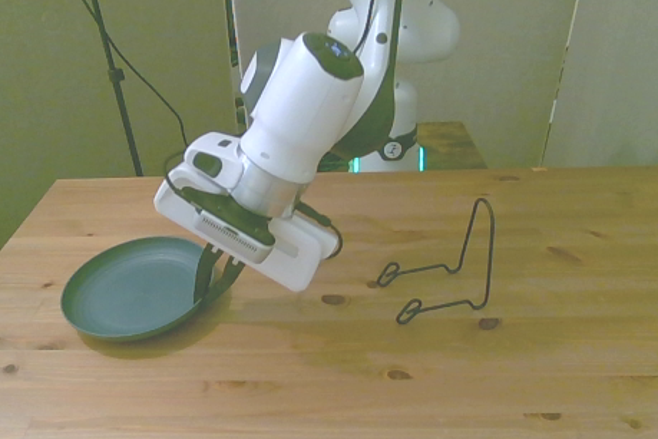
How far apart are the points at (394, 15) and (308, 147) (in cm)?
23.8
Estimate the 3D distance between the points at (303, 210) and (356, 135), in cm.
10.7
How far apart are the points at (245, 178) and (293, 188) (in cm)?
4.9
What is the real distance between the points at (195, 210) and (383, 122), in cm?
23.1
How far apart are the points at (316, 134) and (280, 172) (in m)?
0.053
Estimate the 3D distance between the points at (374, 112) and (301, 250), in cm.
17.4
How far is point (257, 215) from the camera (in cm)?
59.4
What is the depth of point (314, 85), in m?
0.515
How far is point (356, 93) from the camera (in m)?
0.542
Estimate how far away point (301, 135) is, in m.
0.535
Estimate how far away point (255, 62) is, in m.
0.585
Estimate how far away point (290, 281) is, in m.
0.628
